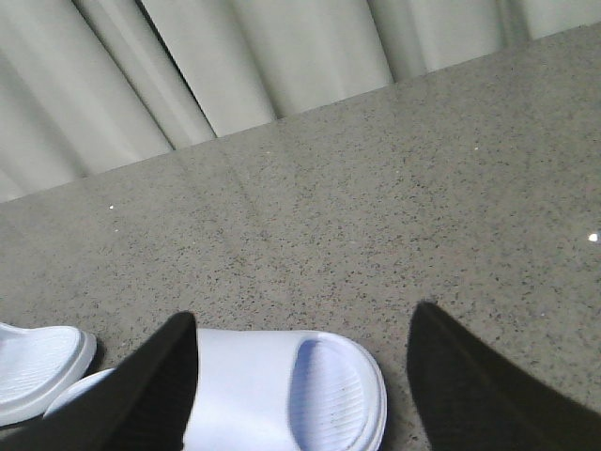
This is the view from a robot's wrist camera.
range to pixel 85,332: 39.3 cm.
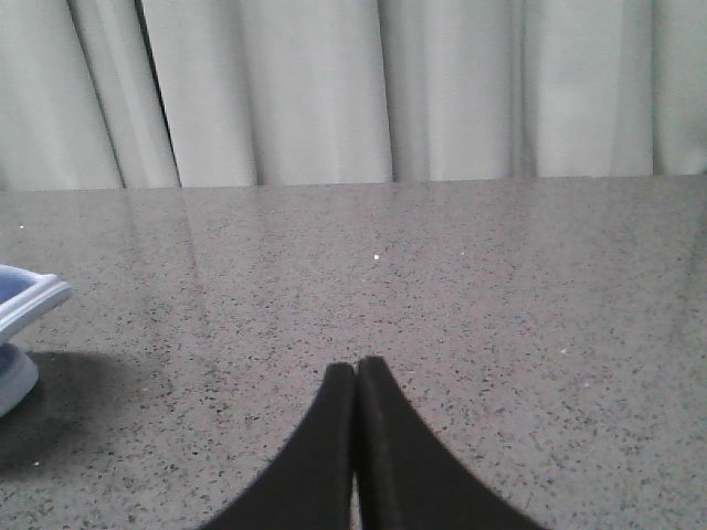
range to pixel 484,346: 33.4 cm.
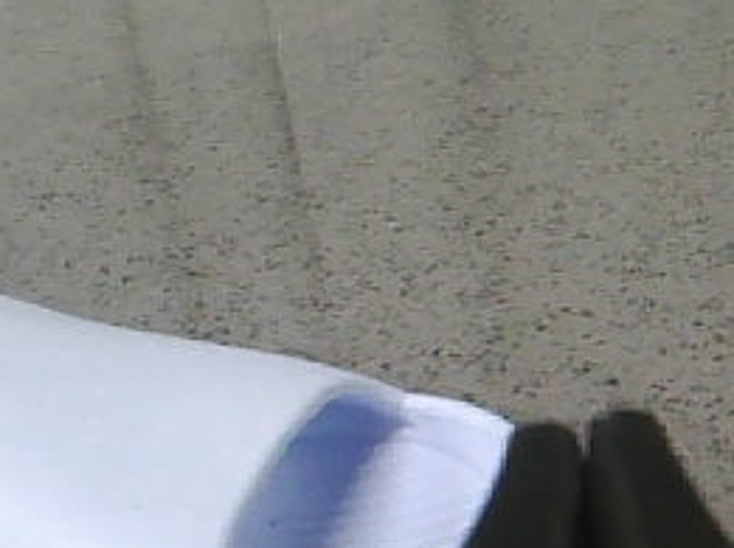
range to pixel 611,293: 33.5 cm.
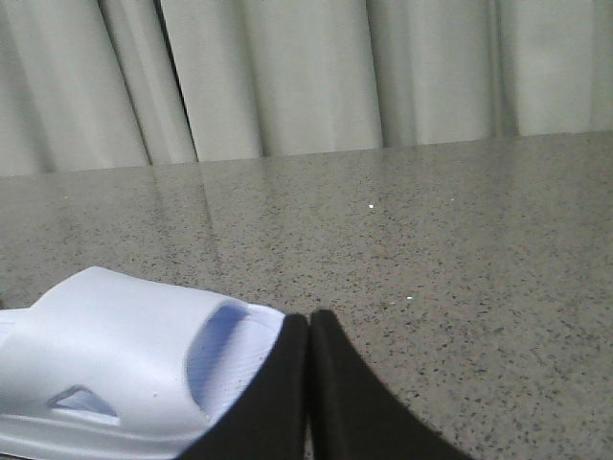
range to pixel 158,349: 20.4 cm.
